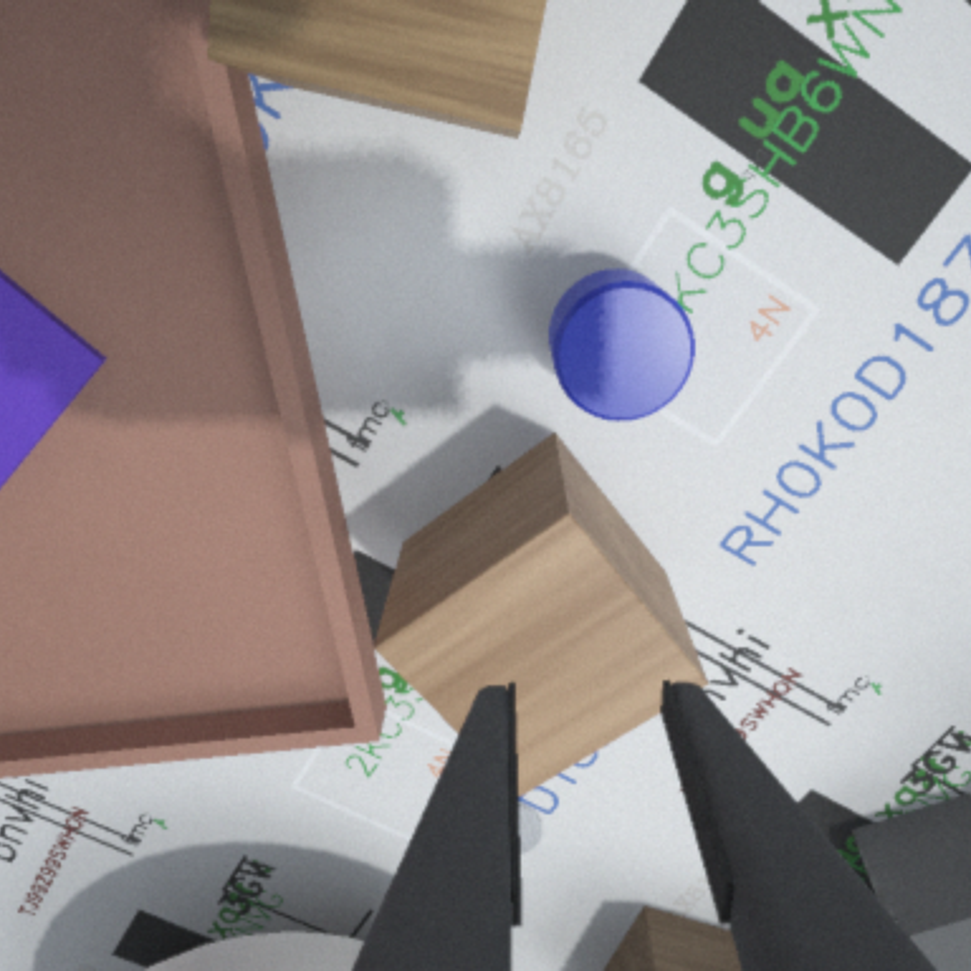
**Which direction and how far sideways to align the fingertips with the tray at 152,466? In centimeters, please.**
My estimate is 9.9 cm to the left.

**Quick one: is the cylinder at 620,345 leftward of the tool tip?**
nope

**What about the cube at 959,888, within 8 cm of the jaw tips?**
nope

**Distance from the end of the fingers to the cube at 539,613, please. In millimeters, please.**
My estimate: 65 mm.

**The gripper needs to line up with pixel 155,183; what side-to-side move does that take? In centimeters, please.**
8.7 cm to the left or so.

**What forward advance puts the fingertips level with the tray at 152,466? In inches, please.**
I'd say 4.3 in.

